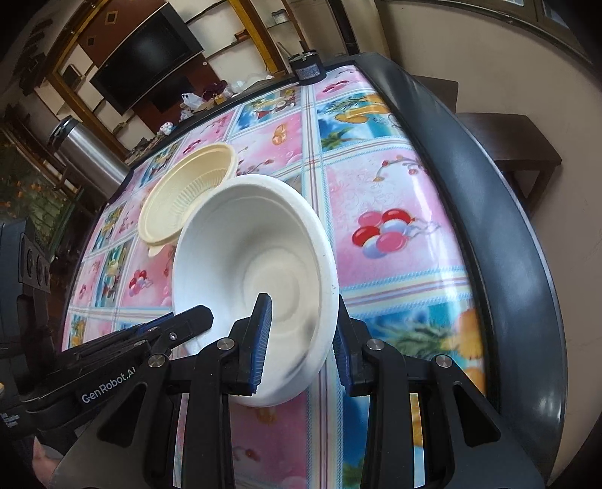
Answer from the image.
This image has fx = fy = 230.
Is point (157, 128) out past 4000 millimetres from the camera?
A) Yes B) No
B
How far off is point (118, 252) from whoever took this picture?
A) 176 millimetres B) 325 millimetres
B
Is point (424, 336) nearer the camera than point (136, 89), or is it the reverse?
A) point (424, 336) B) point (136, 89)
A
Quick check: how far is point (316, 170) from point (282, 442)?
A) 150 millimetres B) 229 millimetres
B
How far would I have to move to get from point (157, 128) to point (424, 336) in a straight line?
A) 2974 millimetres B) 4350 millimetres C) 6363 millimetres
A
